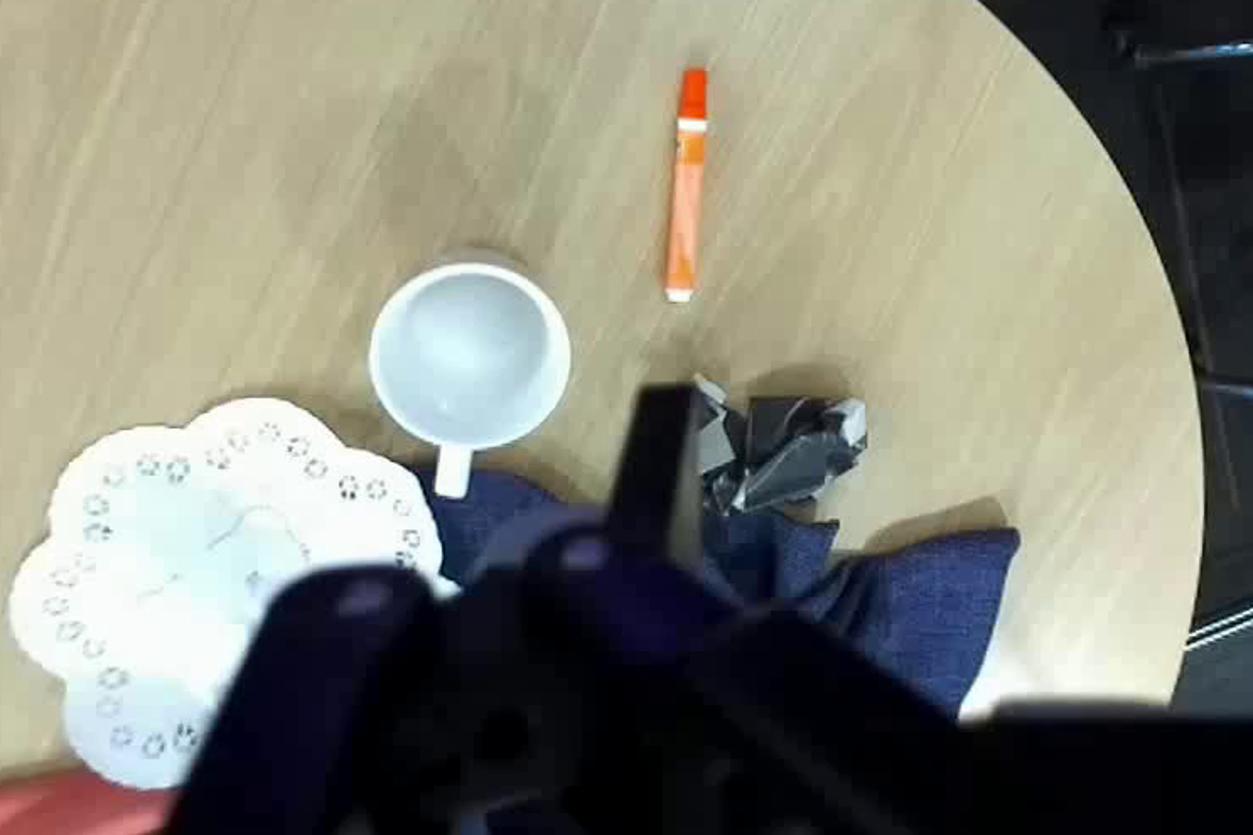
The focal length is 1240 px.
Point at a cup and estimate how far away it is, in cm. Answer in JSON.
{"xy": [466, 356], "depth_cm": 67.3}
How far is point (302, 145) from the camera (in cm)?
64.8
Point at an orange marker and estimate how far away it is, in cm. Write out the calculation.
Location: (690, 157)
Endpoints: (678, 301), (696, 68)
Span in the image = sqrt((696 - 678)**2 + (301 - 68)**2) = 234 px
Actual span ~ 13.3 cm
Depth = focal length * actual span / span in the image = 1240 * 13.3 / 234 = 70.5 cm
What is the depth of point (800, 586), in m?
0.767
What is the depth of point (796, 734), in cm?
8.5
